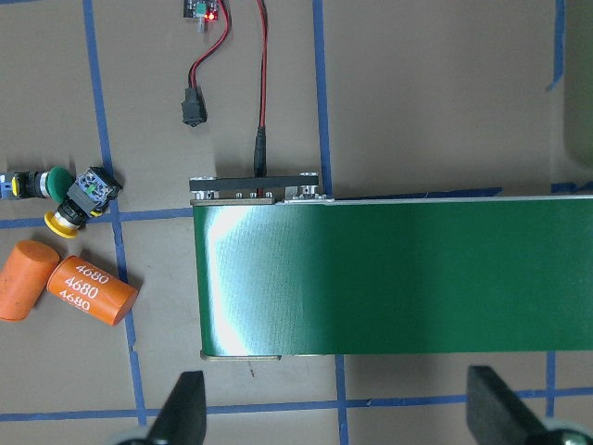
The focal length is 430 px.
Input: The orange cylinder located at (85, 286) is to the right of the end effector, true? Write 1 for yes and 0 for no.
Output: 0
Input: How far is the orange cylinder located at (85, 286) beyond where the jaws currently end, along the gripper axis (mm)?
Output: 292 millimetres.
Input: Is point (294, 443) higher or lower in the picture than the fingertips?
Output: Lower.
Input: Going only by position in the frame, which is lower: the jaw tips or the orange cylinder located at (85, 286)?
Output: The jaw tips.
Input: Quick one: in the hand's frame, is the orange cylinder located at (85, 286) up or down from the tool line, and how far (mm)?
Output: 43 millimetres down.
